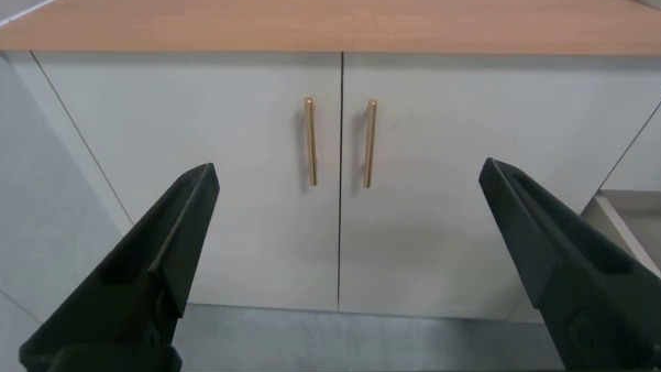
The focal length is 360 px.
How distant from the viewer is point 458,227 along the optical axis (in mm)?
617

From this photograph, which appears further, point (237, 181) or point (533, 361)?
point (533, 361)

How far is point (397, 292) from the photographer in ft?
2.527

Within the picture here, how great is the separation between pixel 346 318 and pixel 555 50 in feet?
2.487

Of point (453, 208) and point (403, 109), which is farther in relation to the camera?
point (453, 208)

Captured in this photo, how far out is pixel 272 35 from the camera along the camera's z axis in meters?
0.391

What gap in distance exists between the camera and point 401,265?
0.700 metres

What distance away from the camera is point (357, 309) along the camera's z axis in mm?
826

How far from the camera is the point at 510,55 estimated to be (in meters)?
0.403

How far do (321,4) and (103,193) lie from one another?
0.448m

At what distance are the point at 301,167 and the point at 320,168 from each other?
27 millimetres

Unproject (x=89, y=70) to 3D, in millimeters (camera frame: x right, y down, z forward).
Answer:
(-291, -139, 429)

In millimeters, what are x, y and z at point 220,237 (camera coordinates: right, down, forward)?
(-198, 92, 647)

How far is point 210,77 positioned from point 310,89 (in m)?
0.120

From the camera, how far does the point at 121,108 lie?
1.526 ft

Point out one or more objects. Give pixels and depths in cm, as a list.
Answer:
- cabinet doors (332, 185): 55.2 cm

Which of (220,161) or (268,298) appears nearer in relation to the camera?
(220,161)

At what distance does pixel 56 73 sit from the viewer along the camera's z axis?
1.427ft
